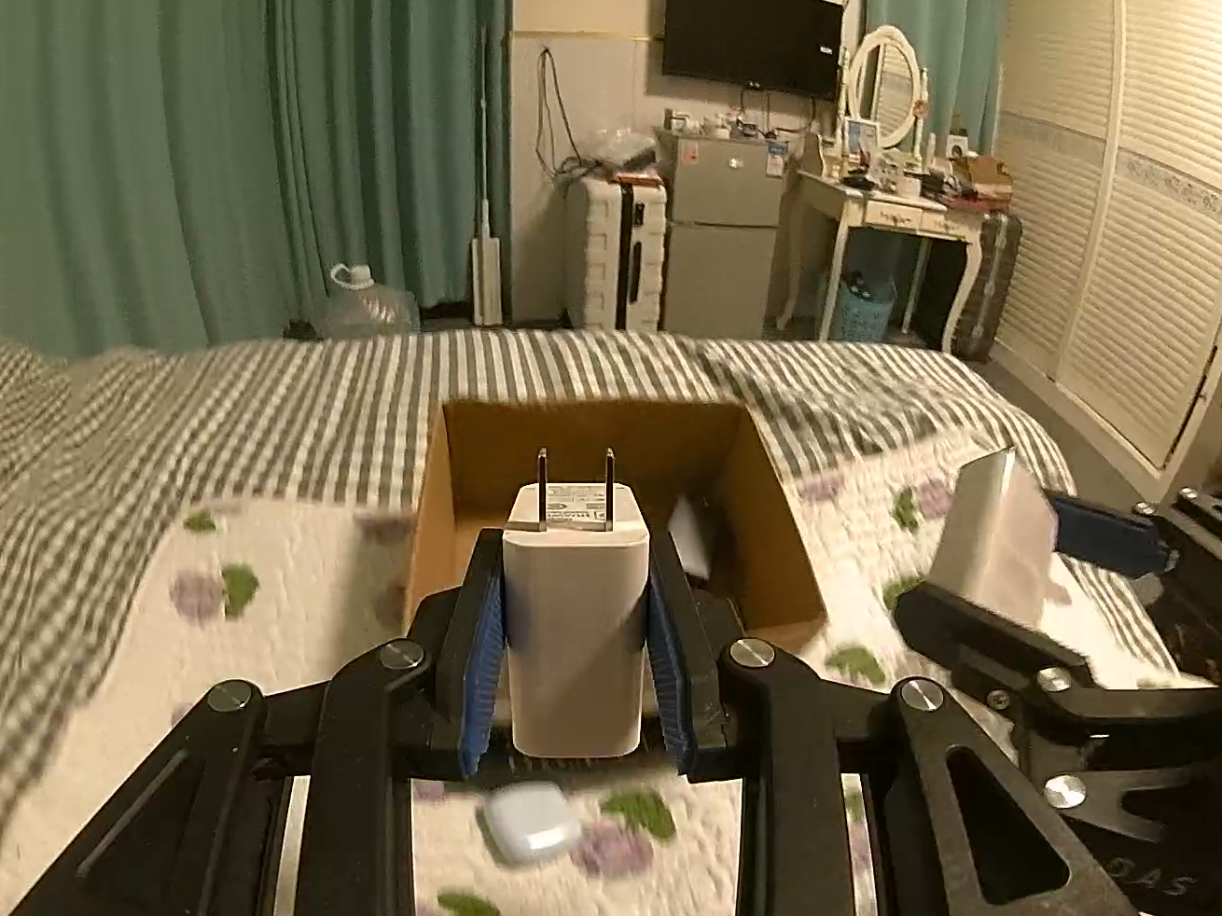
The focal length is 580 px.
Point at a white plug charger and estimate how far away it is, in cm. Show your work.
Position in the image: (577, 621)
Endpoints: (506, 614), (646, 609)
Size in pixels = sqrt((646 - 506)^2 + (614 - 609)^2) = 140 px
True size: about 2.6 cm
Distance from the camera = focal length * true size / size in pixels = 580 * 2.6 / 140 = 10.8 cm
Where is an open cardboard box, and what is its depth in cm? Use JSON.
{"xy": [695, 454], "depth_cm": 42.6}
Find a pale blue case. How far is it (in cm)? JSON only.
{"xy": [529, 836], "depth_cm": 24.4}
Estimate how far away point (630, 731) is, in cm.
10.7
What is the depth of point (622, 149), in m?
1.72
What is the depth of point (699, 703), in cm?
7.4
